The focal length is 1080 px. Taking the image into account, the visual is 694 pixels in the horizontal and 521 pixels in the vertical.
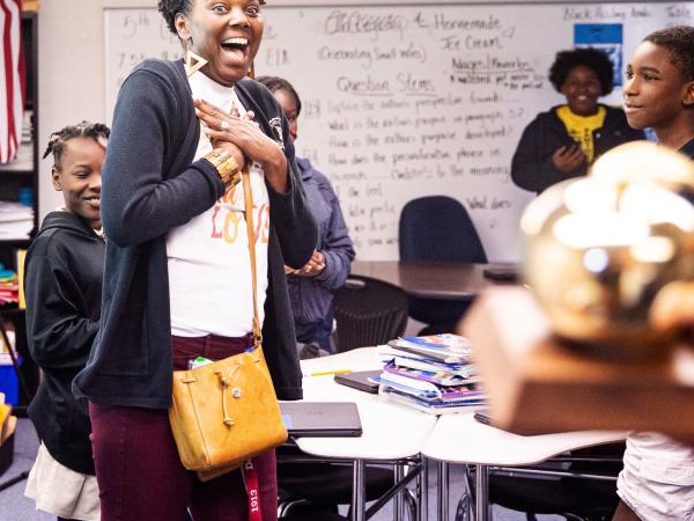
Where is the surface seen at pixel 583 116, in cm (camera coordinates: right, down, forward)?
(116, -71, 533)

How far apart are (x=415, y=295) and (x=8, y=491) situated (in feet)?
5.63

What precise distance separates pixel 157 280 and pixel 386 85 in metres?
3.93

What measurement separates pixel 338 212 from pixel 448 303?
1.36 metres

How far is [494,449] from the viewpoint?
2.12 meters

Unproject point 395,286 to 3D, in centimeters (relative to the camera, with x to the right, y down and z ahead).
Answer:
(17, 9, 374)

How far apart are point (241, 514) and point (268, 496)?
0.06 meters

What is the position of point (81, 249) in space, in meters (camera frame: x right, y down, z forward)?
(-0.58, -0.02, 2.33)

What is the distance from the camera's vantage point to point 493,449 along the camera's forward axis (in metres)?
2.12

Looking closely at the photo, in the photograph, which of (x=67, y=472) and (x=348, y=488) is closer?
(x=67, y=472)

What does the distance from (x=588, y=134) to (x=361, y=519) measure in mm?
3429

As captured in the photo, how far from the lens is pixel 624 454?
2.47m

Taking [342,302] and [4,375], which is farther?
[4,375]

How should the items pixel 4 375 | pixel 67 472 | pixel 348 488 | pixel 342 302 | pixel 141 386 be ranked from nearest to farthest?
pixel 141 386 → pixel 67 472 → pixel 348 488 → pixel 342 302 → pixel 4 375

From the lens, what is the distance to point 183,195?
5.19ft

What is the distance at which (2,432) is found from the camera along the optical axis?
13.8 ft

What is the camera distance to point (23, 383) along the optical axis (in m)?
4.28

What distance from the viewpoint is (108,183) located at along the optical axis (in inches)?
62.6

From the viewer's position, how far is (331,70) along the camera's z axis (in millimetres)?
5370

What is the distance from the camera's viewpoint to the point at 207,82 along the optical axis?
1.75 meters

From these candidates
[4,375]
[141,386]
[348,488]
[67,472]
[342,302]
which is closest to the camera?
[141,386]

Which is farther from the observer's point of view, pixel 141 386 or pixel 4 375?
pixel 4 375

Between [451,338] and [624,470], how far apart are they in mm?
537
